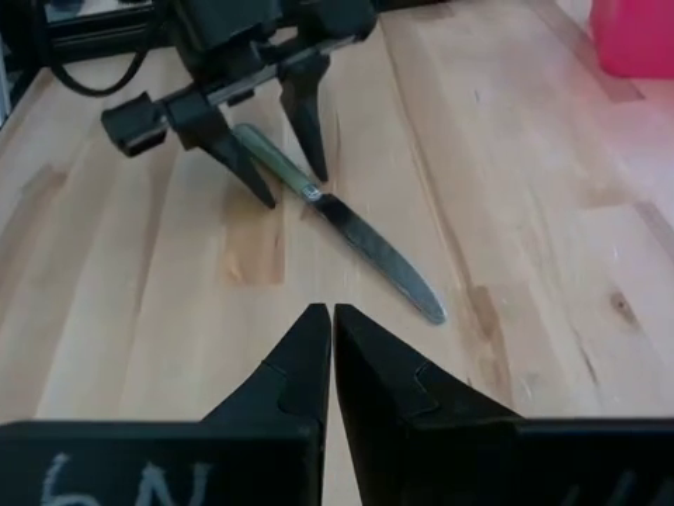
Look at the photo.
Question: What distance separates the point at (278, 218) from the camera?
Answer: ~30 centimetres.

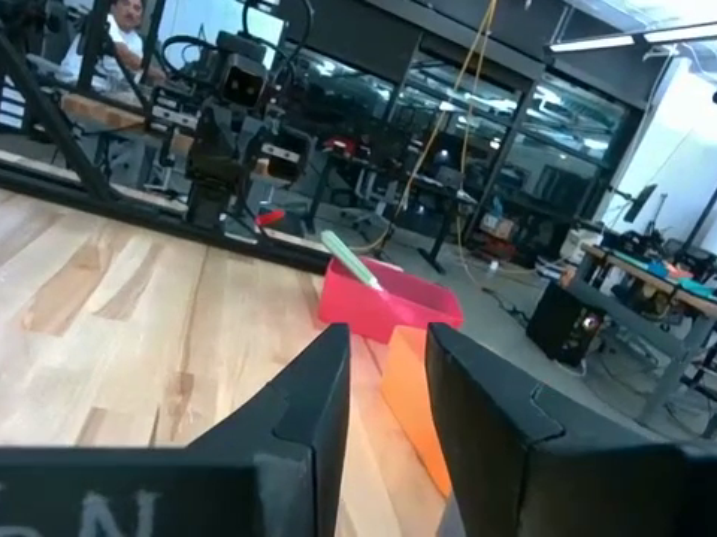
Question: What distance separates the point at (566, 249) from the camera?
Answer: ~545 centimetres.

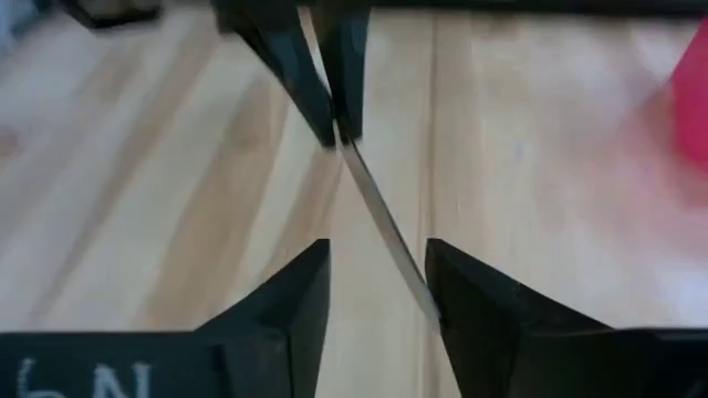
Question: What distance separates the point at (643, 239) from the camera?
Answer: ~19 centimetres.

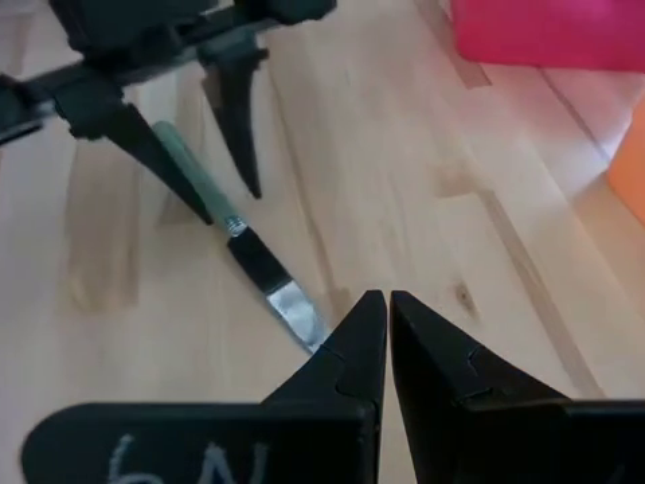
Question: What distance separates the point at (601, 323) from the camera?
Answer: ~23 centimetres.

